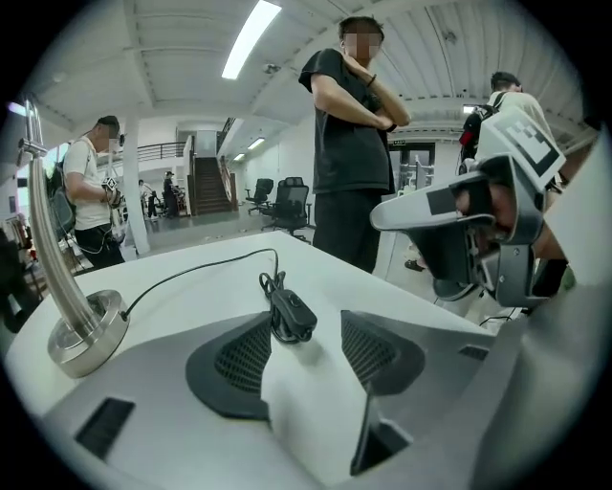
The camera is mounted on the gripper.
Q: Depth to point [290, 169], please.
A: around 3.46 metres
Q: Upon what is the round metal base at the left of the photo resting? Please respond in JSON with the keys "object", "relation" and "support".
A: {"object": "round metal base", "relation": "on", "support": "table"}
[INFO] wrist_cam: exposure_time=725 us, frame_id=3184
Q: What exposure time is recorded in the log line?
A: 725 us
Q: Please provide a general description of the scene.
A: The photo presents a wide, fisheye view of a bright indoor space, with a white table in the foreground holding a metal stand and a bundled black cable. Gripper jaws are visible at the lower edge, and another gripper-like device bearing a black-and-white marker appears at the right. Several people stand around the room, with office chairs and a staircase in the background.
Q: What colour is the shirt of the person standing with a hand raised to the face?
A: Black
